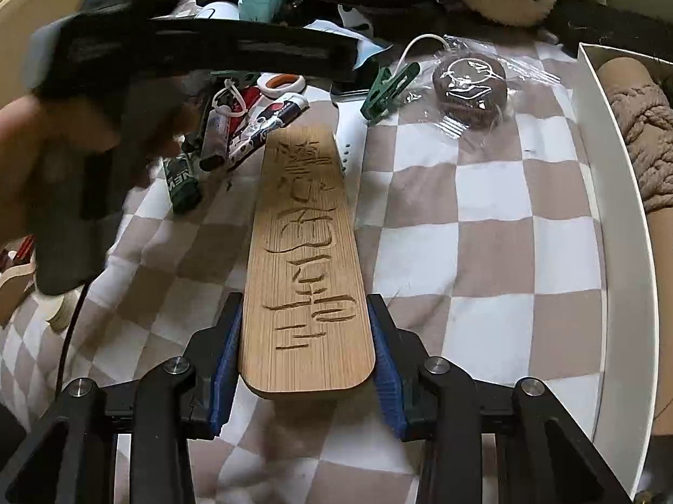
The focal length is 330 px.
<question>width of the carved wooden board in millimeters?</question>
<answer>40 millimeters</answer>
